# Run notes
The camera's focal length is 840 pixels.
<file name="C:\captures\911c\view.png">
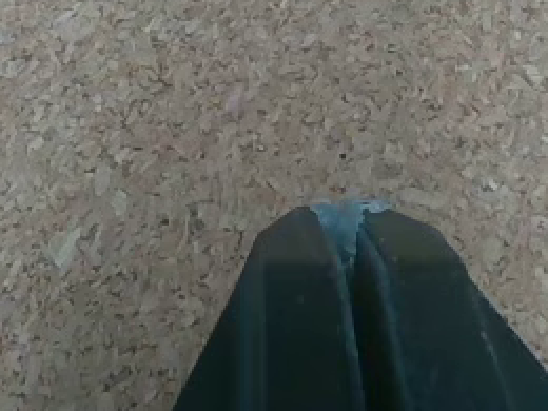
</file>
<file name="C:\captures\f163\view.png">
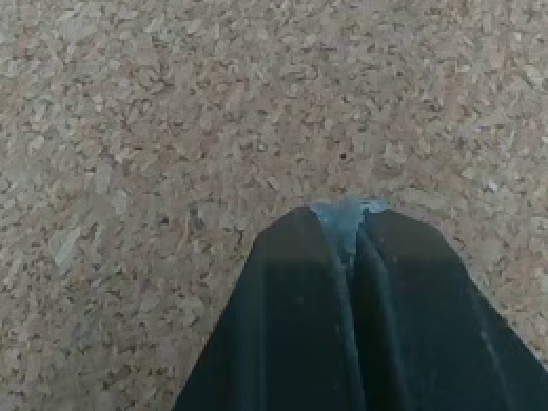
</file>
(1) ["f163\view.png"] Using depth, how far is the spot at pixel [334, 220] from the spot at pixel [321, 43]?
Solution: Estimated: 28 mm.
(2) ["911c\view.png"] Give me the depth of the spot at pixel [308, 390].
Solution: That's 67 mm.
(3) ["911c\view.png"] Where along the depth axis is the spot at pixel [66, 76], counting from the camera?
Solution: Somewhere near 118 mm.
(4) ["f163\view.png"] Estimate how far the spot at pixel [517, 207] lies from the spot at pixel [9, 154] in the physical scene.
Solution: Around 68 mm.
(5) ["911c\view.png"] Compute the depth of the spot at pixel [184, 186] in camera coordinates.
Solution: The camera is 111 mm from the spot at pixel [184, 186].
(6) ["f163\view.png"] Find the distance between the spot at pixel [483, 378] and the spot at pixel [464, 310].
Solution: Best guess: 10 mm.
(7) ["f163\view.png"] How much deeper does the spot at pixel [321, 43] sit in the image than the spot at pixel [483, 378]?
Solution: Roughly 51 mm farther from the camera.
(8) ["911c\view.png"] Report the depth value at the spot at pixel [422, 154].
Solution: About 112 mm from the camera.
